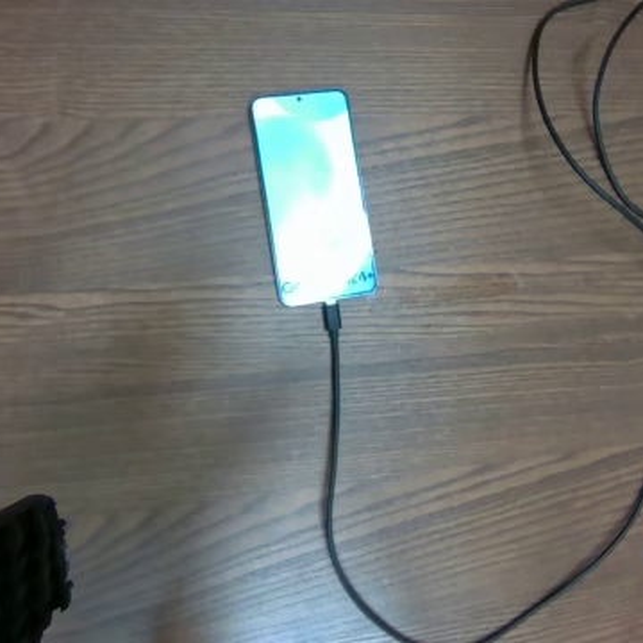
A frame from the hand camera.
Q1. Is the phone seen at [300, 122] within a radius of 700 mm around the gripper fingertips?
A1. Yes.

